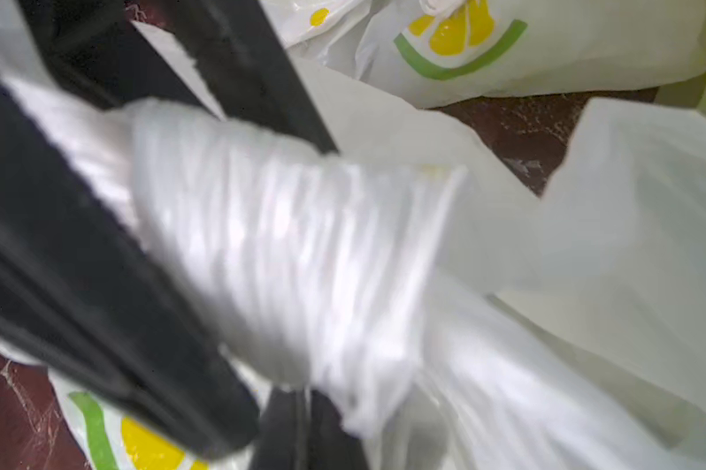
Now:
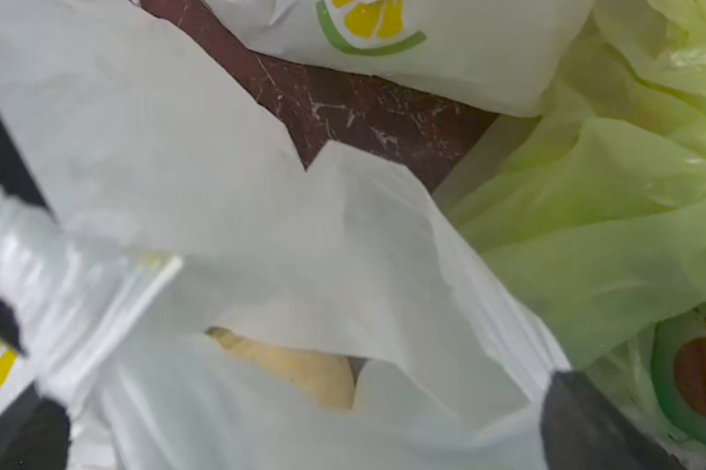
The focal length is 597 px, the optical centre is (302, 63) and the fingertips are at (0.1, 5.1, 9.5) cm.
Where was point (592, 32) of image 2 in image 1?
out of view
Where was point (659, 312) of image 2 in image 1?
out of view
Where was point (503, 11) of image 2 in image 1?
out of view
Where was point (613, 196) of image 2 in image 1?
out of view
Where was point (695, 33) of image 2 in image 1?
out of view
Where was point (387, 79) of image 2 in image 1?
[502, 95]
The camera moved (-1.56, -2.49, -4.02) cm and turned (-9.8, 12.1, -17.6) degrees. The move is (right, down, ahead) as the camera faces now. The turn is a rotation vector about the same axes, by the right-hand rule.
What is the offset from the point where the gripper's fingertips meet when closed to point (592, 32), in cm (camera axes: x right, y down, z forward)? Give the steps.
In image 1: out of view, so can't triangulate
Estimated depth ≈ 29.4 cm
Right of the camera = (x − centre x) × depth / focal length = (592 − 302) × 29.4 / 597 = 14.3 cm
Down from the camera = (y − centre y) × depth / focal length = (32 − 63) × 29.4 / 597 = -1.5 cm
Offset = (right, down, depth) − fingertips = (14.3, -1.5, 29.4) − (0.1, 5.1, 9.5) = (14.2, -6.6, 19.9) cm
Between the fingers? no
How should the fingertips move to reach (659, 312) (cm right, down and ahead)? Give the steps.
In image 1: out of view, so can't triangulate
Estimated depth ≈ 21.2 cm
Right of the camera ≈ 12.7 cm
Down from the camera ≈ 8.3 cm
Offset = (right, down, depth) − fingertips = (12.7, 8.3, 21.2) − (0.1, 5.1, 9.5) = (12.6, 3.2, 11.7) cm
Between the fingers? no
